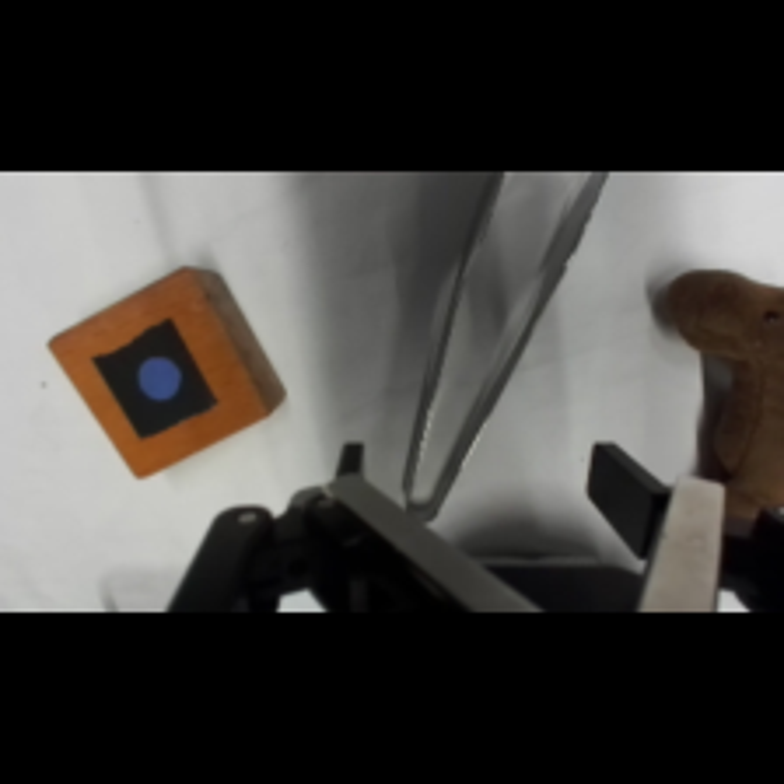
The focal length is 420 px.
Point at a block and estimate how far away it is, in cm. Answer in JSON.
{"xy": [176, 369], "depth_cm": 23.1}
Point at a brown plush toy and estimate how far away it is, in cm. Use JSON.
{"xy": [736, 320], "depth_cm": 22.3}
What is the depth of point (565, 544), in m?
0.30
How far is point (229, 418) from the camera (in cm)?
23.8
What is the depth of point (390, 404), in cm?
27.7
